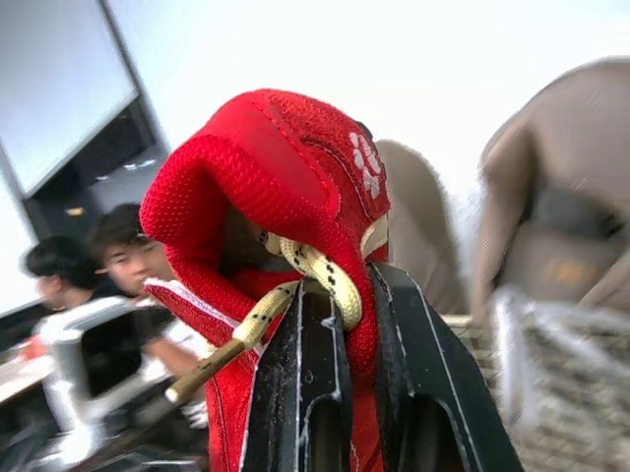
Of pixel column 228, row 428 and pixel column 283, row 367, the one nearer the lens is pixel column 283, row 367.
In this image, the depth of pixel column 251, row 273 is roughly 10.0 centimeters.
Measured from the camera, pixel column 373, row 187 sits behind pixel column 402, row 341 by 3.6 centimeters.
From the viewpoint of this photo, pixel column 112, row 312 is 21.4 centimeters away.
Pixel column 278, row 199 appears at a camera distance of 6.9 centimeters.
